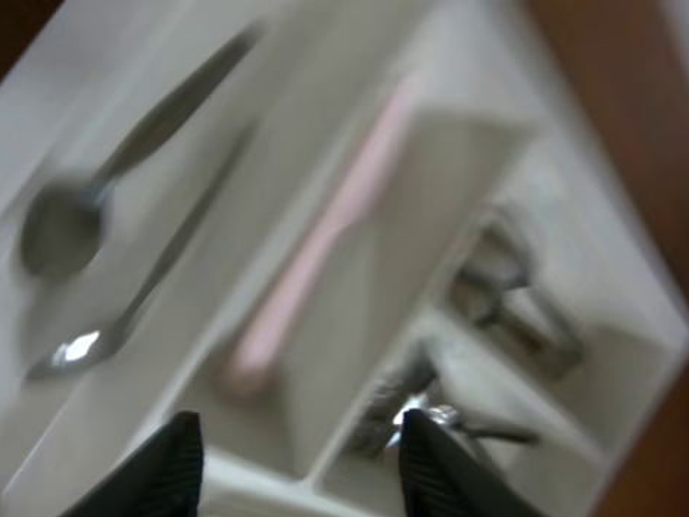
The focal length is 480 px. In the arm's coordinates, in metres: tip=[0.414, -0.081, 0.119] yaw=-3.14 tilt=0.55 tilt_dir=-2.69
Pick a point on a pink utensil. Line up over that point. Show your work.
Pink utensil: pixel (252, 361)
Spot straight below the gripper: (182, 310)
Gap right in the image ≈ 0.037 m
Gap up in the image ≈ -0.037 m
Image right, in the arm's axes = (cos(yaw), sin(yaw)) = (cos(-3.14), sin(-3.14)) = (-1.000, -0.002)
Image up, in the arm's axes = (-sin(yaw), cos(yaw)) = (0.002, -1.000)
Move = gap right × image right + gap up × image up = 0.037 × (-1.000, -0.002) + (-0.037) × (0.002, -1.000) = (-0.037, 0.037) m
Goal = tip + move = (0.414, -0.081) + (-0.037, 0.037) = (0.377, -0.044) m
Length of the move = √((-0.037)² + 0.037²) = 0.052 m
Lined up to begin with (within 0.02 m)? 0.052 ≥ 0.02, so no
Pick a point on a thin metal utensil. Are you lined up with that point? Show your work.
Thin metal utensil: pixel (94, 345)
Spot straight below the gripper: (182, 310)
Gap right in the image ≈ -0.028 m
Gap up in the image ≈ -0.020 m
Image right, in the arm's axes = (cos(yaw), sin(yaw)) = (cos(-3.14), sin(-3.14)) = (-1.000, -0.002)
Image up, in the arm's axes = (-sin(yaw), cos(yaw)) = (0.002, -1.000)
Move = gap right × image right + gap up × image up = -0.028 × (-1.000, -0.002) + (-0.020) × (0.002, -1.000) = (0.028, 0.020) m
Goal = tip + move = (0.414, -0.081) + (0.028, 0.020) = (0.442, -0.061) m
Length of the move = √(0.028² + 0.020²) = 0.034 m
Lined up (within 0.02 m)? 0.034 ≥ 0.02, so no
